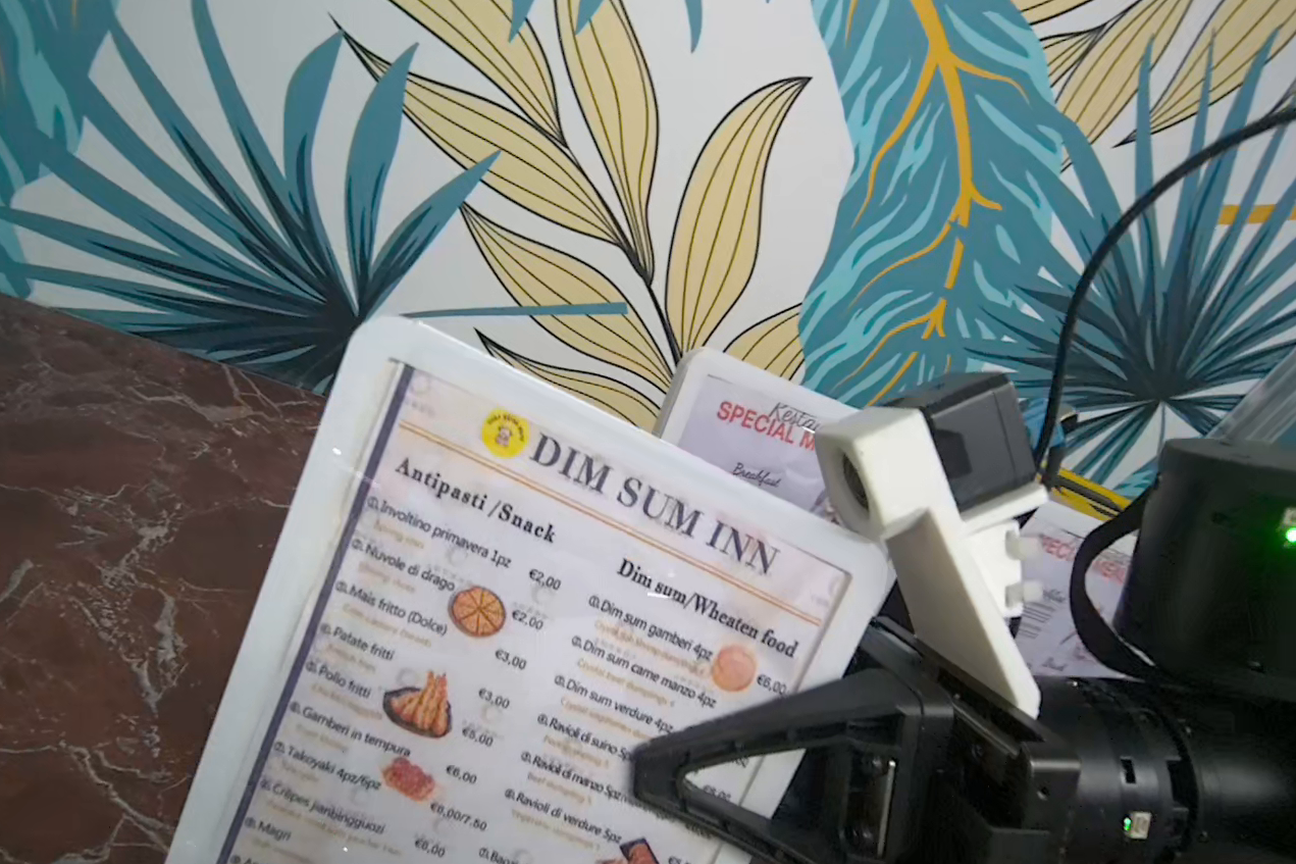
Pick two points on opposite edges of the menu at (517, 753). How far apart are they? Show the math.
Real span ~ 14.3 cm
Edge pixels: (293, 644), (719, 853)
Apparent span = sqrt((719 - 293)**2 + (853 - 644)**2) = 475 px
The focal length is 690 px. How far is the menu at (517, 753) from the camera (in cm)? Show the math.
Distance = focal length * real span / apparent span = 690 * 14.3 / 475 = 20.8 cm
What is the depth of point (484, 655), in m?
0.199
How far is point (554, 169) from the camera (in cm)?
52.3
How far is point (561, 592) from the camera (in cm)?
19.8
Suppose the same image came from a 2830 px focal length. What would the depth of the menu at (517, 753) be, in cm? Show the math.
Distance = focal length * real span / apparent span = 2830 * 14.3 / 475 = 85.2 cm
